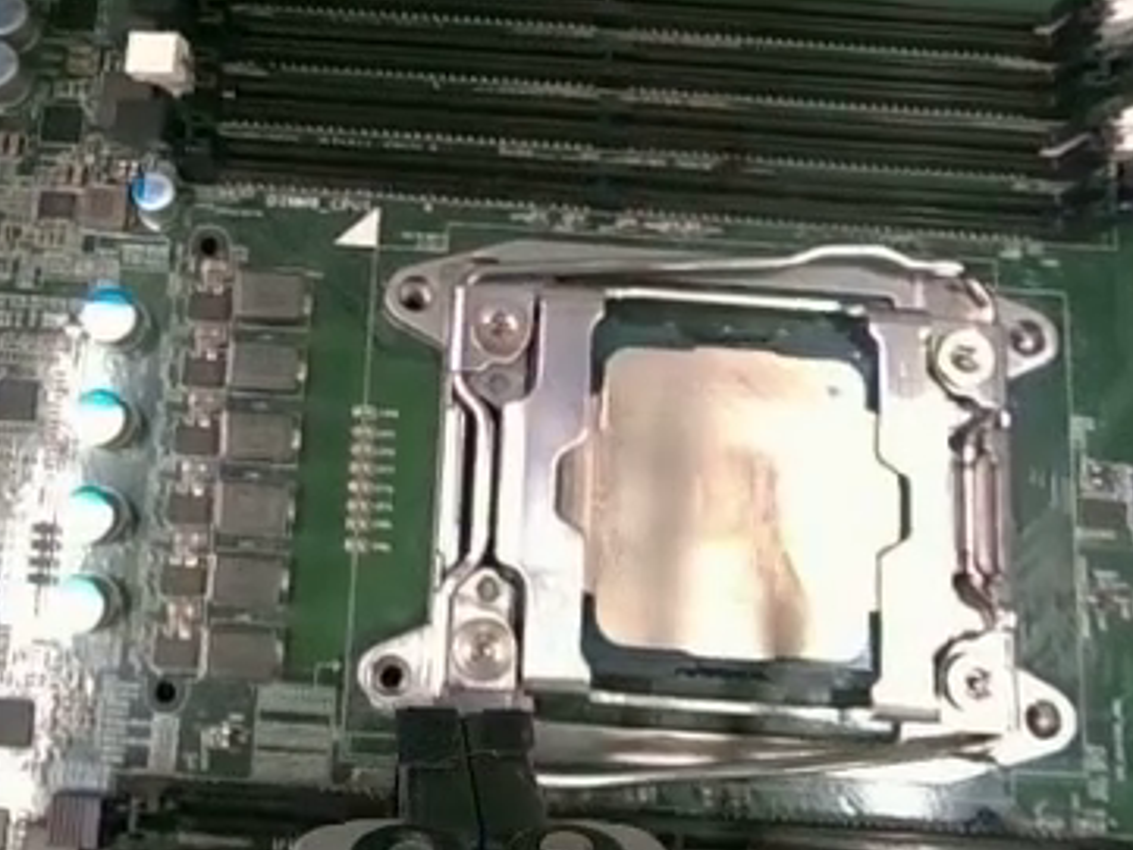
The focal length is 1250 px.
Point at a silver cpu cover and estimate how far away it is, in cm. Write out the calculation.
Position in the image: (726, 468)
Edges: (715, 764), (725, 262)
Size in pixels = √((725 − 715)² + (764 − 262)²) = 502 px
Real size ≈ 7.3 cm
Depth = focal length × real size ÷ size in pixels = 1250 × 7.3 ÷ 502 = 18.2 cm
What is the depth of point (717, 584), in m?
0.174
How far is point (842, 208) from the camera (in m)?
0.192
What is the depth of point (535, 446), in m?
0.180
